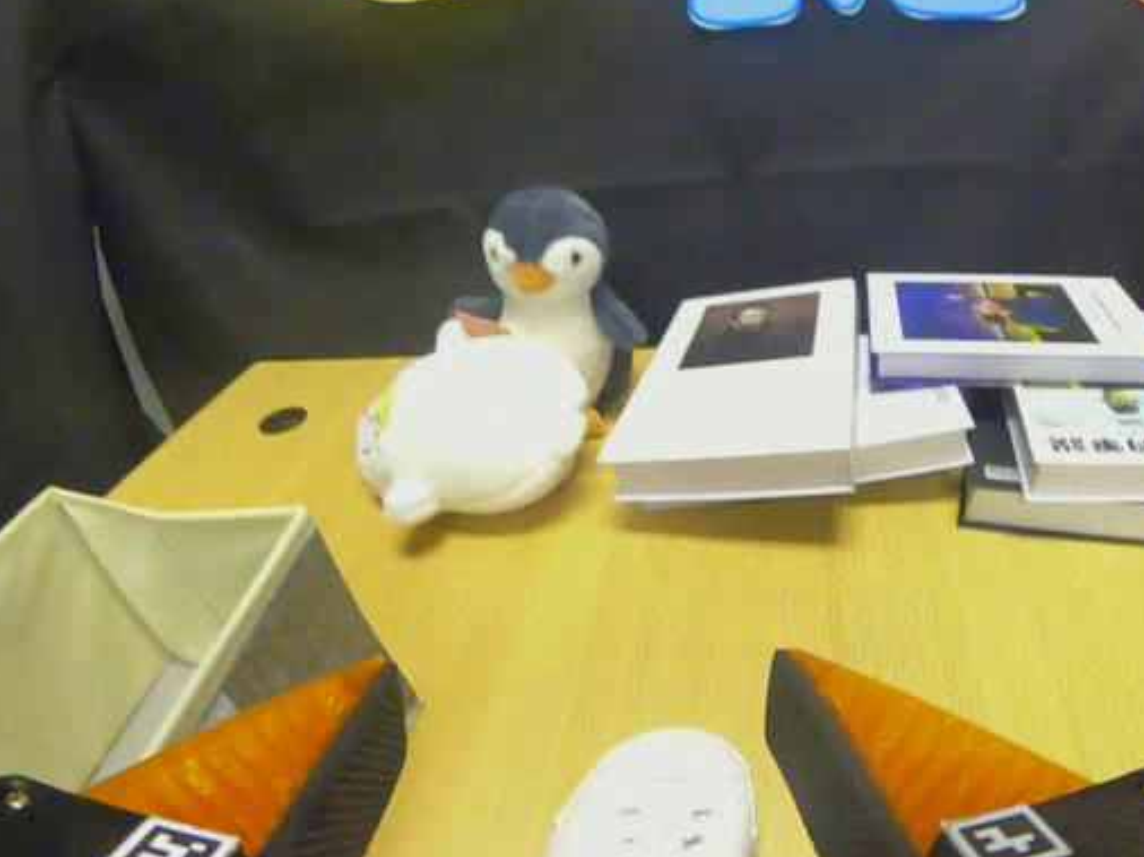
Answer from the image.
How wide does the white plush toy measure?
around 17.3 cm
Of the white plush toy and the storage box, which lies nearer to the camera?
the storage box
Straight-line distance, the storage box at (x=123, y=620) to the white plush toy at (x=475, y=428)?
around 28.6 cm
